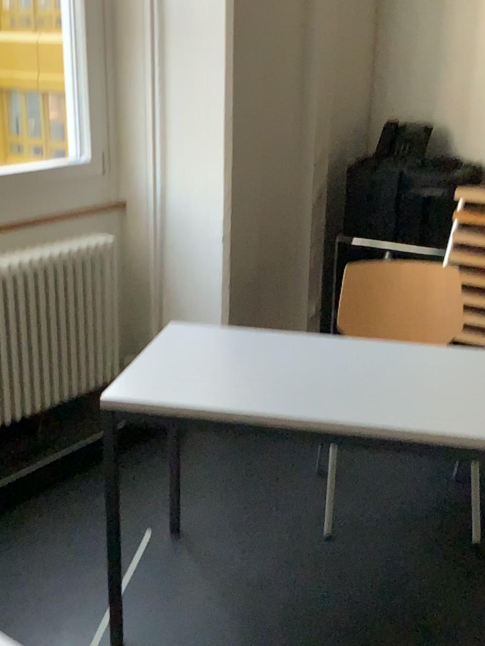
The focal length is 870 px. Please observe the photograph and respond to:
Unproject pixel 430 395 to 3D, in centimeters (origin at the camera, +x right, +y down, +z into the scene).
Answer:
(46, 18, 215)

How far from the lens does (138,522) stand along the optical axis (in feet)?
9.45

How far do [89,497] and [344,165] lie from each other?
1.89 m

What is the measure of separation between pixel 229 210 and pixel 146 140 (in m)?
0.47

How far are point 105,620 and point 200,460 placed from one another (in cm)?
98

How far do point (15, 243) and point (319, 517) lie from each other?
4.78 feet

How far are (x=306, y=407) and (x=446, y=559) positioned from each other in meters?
0.99

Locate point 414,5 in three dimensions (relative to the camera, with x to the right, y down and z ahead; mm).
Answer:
(751, -1394, 3838)

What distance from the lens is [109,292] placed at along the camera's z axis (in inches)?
137

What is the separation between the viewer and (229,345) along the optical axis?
243 centimetres

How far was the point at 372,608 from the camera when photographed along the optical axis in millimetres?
2501

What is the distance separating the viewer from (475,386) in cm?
220

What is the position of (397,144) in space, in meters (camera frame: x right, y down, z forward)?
(0.69, -0.79, 3.89)

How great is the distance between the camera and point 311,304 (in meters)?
3.93

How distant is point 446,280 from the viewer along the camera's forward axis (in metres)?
3.12

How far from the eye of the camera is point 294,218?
12.2 ft

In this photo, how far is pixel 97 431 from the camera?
3.40m
